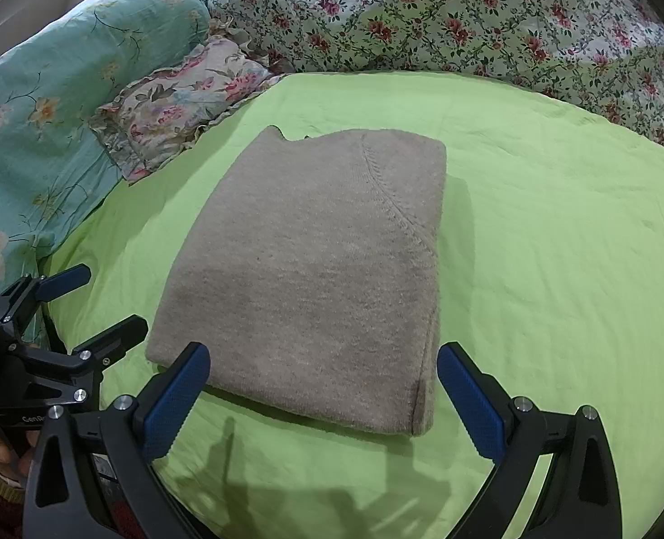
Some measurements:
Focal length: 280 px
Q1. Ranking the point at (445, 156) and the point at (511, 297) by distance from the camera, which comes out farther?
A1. Depth comparison of the point at (445, 156) and the point at (511, 297): the farther is the point at (445, 156).

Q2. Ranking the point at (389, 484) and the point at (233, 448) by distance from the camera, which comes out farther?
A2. Depth comparison of the point at (389, 484) and the point at (233, 448): the farther is the point at (233, 448).

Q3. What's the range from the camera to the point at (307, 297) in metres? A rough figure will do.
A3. The photo places the point at (307, 297) at a depth of 0.18 metres.

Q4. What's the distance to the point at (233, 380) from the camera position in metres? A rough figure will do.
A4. From where the picture was taken, the point at (233, 380) is about 0.17 metres away.

